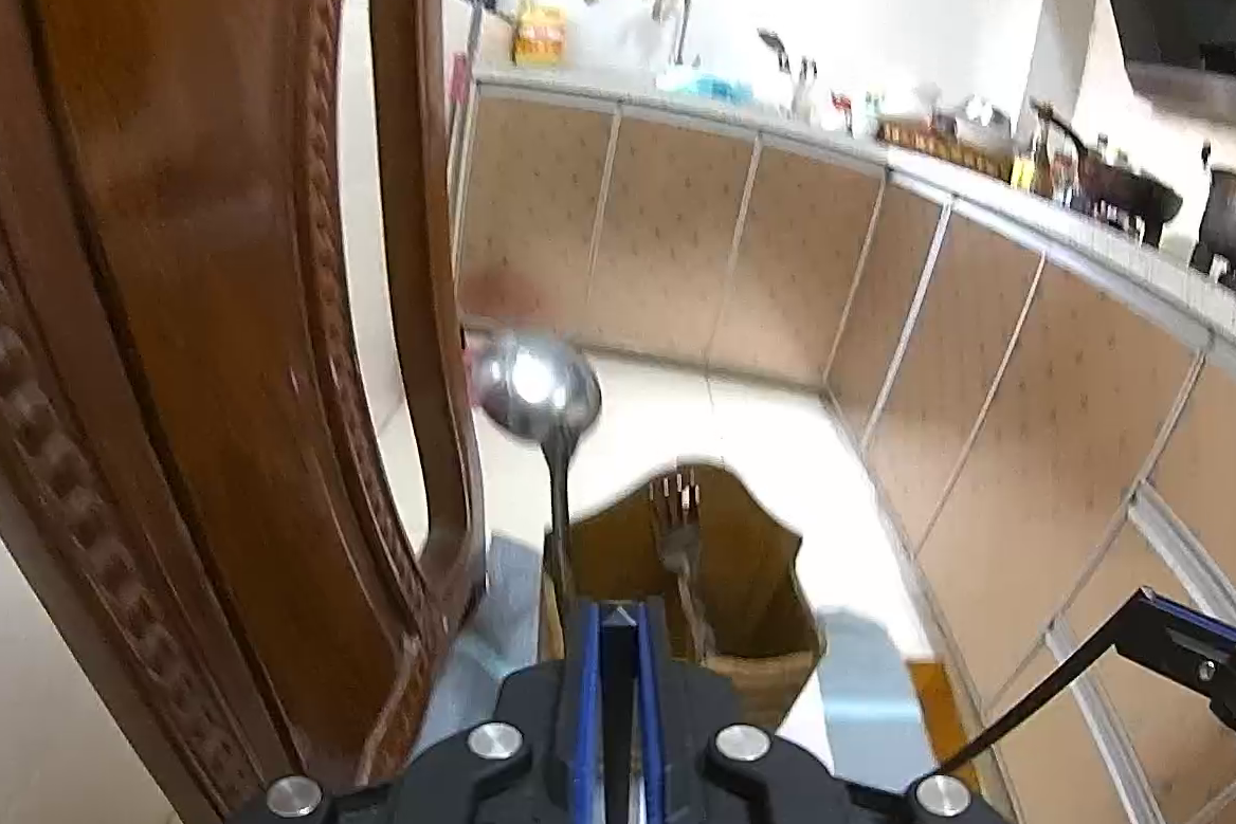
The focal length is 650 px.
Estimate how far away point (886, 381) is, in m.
1.493
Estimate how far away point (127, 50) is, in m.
0.104
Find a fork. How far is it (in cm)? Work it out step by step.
Pixel: (675, 497)
Edge pixels: (671, 472), (688, 629)
Apparent span = √((688 − 671)² + (629 − 472)²) = 158 px
Physical span ≈ 8.3 cm
Depth = focal length × physical span ÷ apparent span = 650 × 8.3 ÷ 158 = 34.1 cm
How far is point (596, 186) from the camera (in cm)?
165.3
